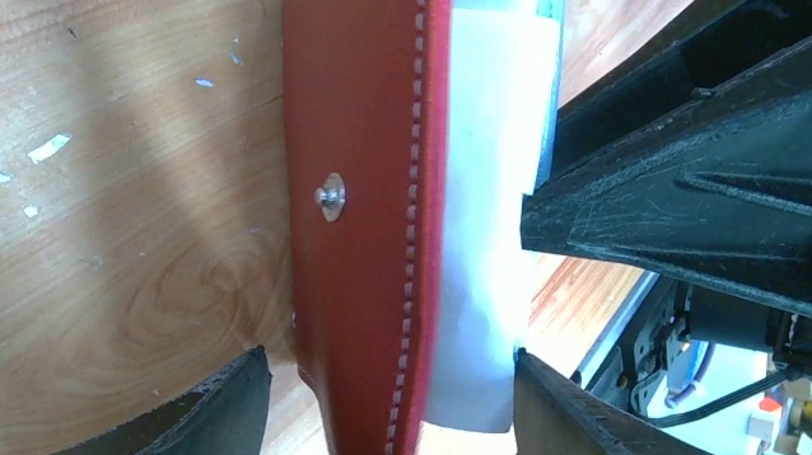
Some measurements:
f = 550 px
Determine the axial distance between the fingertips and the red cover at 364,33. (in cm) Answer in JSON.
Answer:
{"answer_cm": 2.6}
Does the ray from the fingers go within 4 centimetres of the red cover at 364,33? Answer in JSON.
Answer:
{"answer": false}
